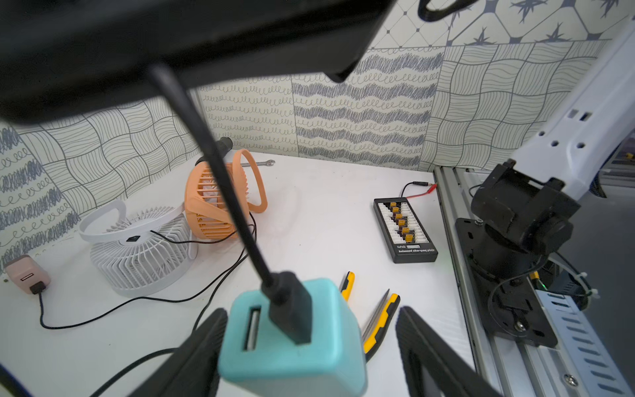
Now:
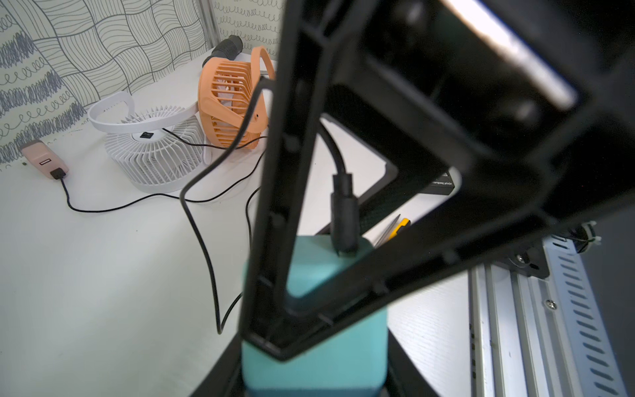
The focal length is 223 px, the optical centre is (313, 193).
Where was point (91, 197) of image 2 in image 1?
[67, 310]
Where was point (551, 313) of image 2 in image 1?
[574, 391]
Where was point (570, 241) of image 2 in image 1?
[568, 298]
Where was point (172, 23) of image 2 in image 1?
[171, 134]
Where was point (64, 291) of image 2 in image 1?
out of view
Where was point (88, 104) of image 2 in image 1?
[84, 211]
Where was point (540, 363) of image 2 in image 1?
out of view
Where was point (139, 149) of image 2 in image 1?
[124, 254]
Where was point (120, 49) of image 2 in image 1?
[121, 161]
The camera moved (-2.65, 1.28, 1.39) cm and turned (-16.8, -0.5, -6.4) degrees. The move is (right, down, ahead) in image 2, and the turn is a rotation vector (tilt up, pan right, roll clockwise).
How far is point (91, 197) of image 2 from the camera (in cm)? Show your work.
In image 1: (67, 310)
Lens distortion: small, but non-square pixels can throw off triangulation
Estimated depth ≈ 33.6 cm
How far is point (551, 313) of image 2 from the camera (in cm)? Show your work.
In image 1: (574, 391)
Lens distortion: small, but non-square pixels can throw off triangulation
Estimated depth ≈ 25.5 cm
